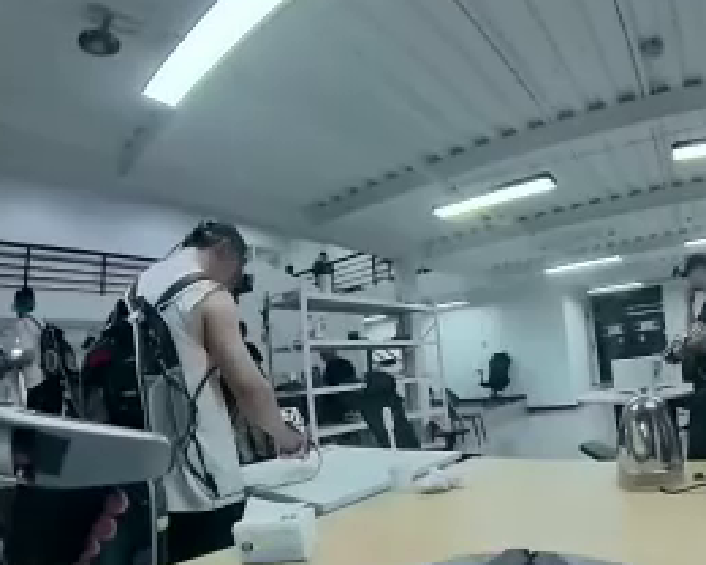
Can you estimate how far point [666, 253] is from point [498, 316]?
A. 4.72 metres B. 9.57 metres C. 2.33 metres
C.
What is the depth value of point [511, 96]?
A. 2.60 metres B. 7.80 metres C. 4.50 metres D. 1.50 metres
A.
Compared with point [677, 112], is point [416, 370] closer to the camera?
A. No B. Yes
A.
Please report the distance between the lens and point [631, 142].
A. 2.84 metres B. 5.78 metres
A.
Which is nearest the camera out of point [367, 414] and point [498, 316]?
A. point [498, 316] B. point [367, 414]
B.
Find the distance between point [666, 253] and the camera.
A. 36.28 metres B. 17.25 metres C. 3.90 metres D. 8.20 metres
C.
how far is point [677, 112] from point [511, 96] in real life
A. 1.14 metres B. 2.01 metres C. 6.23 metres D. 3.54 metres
A.
